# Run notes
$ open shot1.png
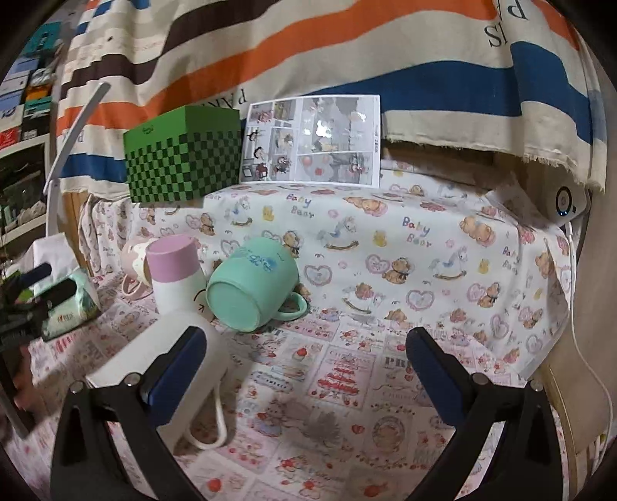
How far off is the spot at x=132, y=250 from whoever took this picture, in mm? 308 mm
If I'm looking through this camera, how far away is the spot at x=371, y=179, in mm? 317 mm
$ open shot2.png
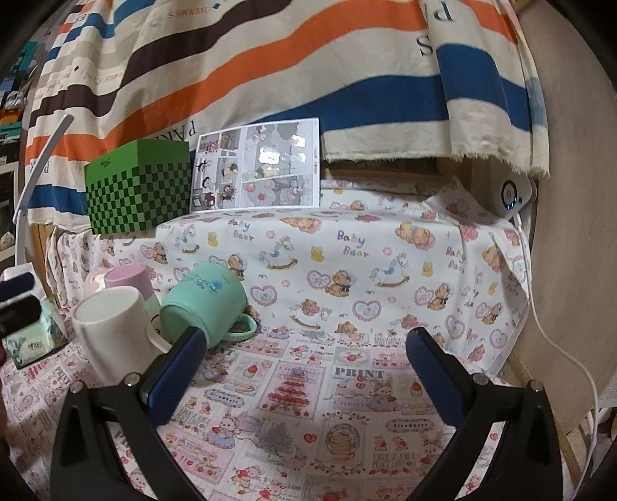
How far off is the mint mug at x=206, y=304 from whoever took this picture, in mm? 234 mm
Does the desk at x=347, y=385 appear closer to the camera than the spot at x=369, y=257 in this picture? yes
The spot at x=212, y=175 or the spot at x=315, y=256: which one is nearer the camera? the spot at x=315, y=256
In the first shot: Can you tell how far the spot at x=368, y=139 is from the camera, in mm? 310 mm
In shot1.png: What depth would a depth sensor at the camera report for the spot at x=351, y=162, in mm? 320 mm
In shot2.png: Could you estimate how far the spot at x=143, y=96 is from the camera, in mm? 271 mm
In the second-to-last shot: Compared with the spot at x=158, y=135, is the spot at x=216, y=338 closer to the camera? yes
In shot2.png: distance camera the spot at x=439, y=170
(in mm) 348 mm
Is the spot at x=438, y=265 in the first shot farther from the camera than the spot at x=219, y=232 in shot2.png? no
